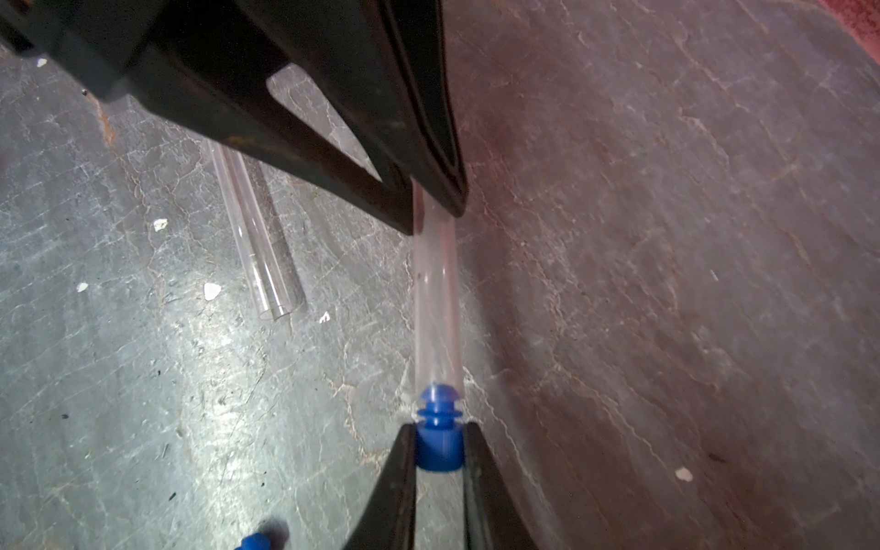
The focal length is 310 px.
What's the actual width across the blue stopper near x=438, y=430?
1.3 cm.
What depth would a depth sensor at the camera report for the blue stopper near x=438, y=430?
8.9 cm.
